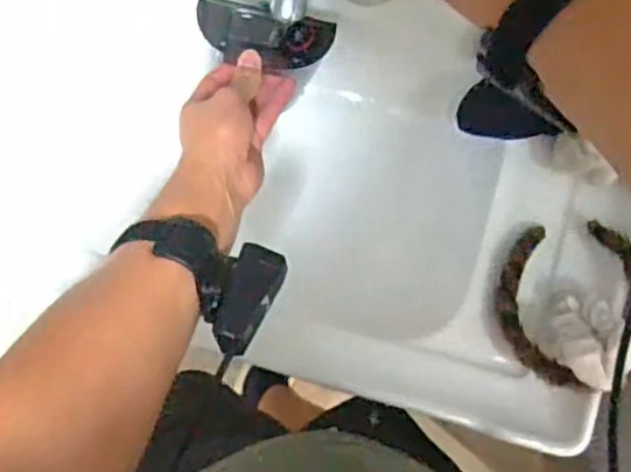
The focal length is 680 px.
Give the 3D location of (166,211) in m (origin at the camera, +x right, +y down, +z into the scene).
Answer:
(-0.103, -0.017, 0.459)

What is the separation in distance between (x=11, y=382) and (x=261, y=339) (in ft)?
1.237

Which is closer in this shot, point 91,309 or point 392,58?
point 91,309

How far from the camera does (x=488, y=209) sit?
73.8 centimetres

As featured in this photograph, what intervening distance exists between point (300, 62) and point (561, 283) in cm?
34.7

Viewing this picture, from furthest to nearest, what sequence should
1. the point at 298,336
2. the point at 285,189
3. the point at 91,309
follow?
the point at 285,189
the point at 298,336
the point at 91,309

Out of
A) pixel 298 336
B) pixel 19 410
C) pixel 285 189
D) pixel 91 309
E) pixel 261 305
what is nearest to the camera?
pixel 19 410

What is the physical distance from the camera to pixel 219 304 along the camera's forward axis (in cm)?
44.4

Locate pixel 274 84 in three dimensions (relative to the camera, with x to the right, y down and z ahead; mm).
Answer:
(-37, -134, 592)

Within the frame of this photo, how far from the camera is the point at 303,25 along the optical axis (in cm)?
58.9

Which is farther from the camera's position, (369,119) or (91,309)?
(369,119)

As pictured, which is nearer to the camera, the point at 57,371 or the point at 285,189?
the point at 57,371

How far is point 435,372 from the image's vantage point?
709 mm

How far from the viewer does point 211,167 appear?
499 millimetres

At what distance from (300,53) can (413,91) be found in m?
0.187

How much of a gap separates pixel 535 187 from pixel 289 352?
0.983 ft

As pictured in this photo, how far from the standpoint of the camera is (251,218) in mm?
814

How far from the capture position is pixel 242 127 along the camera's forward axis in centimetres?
52.2

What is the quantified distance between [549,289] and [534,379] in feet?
0.292

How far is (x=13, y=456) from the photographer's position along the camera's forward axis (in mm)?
305

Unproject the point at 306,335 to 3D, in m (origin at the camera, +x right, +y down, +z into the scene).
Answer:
(-0.013, 0.099, 0.706)

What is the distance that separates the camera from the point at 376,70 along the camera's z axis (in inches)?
29.27

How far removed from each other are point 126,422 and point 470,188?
1.597 feet
